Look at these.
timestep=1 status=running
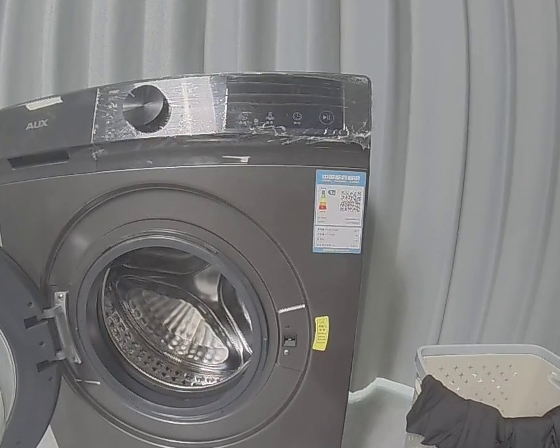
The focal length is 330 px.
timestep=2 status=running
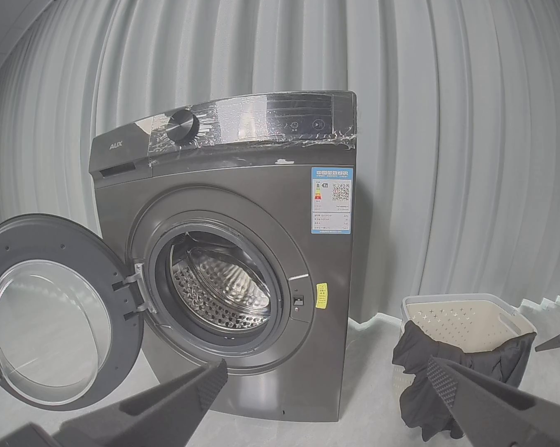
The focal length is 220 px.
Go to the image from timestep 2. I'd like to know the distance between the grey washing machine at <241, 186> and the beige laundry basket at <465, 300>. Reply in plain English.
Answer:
Straight-line distance, the grey washing machine at <241, 186> to the beige laundry basket at <465, 300>: 76.5 cm.
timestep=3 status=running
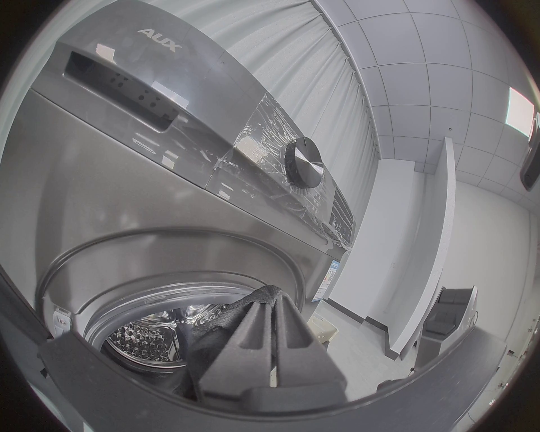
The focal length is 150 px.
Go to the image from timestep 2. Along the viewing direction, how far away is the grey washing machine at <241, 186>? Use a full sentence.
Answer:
The depth of the grey washing machine at <241, 186> is 38.1 cm.
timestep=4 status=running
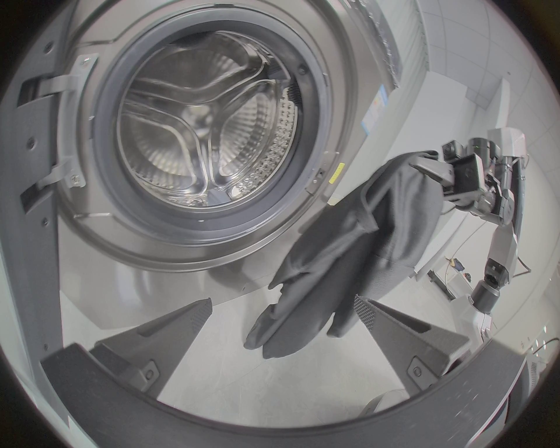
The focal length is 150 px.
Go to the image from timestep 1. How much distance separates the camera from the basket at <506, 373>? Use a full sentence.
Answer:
Measured from the camera, the basket at <506, 373> is 69.5 cm away.
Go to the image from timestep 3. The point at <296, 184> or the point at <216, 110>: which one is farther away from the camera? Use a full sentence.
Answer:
Comparing how far the point at <296, 184> and the point at <216, 110> are from the camera, the farther is the point at <296, 184>.
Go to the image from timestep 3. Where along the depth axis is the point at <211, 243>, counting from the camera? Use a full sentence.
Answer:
The picture puts the point at <211, 243> at a depth of 14.3 cm.
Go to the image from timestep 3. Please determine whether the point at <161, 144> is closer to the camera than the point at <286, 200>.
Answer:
Yes
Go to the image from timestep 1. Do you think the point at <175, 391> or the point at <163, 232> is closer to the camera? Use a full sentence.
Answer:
In the comparison between the point at <175, 391> and the point at <163, 232>, the closer to the camera is the point at <163, 232>.
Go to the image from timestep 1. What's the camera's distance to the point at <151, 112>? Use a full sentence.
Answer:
The picture puts the point at <151, 112> at a depth of 43.0 cm.
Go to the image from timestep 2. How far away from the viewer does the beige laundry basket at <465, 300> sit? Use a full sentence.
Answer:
Along the camera's viewing axis, the beige laundry basket at <465, 300> is 52.3 cm out.
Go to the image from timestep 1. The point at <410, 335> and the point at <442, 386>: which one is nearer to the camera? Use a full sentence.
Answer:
Weighing the point at <410, 335> against the point at <442, 386> for camera distance, the nearer is the point at <442, 386>.
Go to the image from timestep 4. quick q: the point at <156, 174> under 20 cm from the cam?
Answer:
No
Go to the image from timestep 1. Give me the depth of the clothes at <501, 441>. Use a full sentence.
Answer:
The clothes at <501, 441> have a depth from the camera of 42.6 cm.
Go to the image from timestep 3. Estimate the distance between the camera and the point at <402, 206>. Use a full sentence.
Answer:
Looking through the camera, the point at <402, 206> is about 194.8 cm away.
